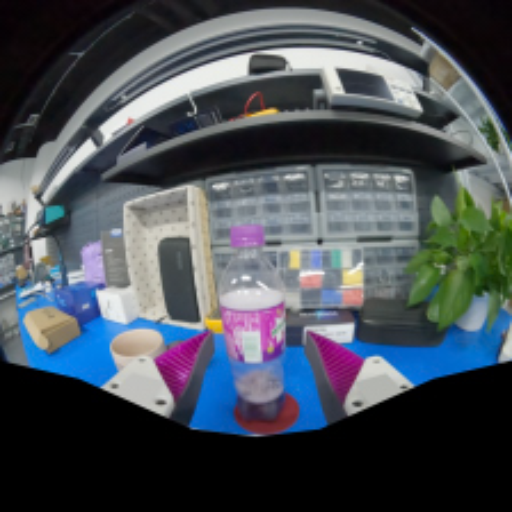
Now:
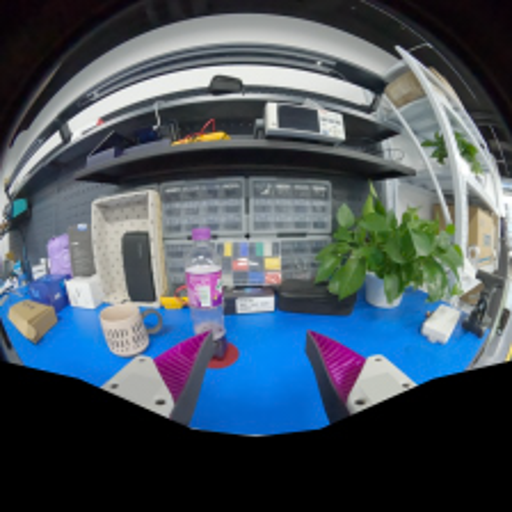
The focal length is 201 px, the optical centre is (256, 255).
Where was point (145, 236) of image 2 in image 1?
[185, 242]
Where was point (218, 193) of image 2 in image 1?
[278, 186]
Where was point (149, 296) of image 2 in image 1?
[192, 315]
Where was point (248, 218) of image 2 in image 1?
[319, 217]
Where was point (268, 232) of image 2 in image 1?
[346, 235]
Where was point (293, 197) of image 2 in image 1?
[373, 190]
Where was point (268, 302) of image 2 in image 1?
[345, 332]
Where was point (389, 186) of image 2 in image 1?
[461, 179]
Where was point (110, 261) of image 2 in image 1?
[150, 271]
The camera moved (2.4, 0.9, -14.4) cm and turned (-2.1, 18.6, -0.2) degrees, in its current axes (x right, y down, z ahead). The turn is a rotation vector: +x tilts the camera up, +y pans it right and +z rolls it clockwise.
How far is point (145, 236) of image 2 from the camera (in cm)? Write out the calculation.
Same point in image 1: (185, 242)
Lens distortion: too large to triangulate
Depth ≈ 50.3 cm
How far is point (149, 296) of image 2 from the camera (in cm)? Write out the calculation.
Same point in image 1: (192, 315)
Lens distortion: too large to triangulate
Depth ≈ 54.3 cm
